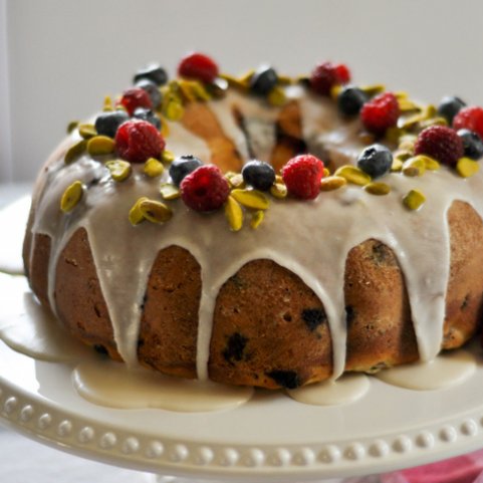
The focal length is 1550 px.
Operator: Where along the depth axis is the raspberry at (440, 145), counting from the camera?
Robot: 70.5cm
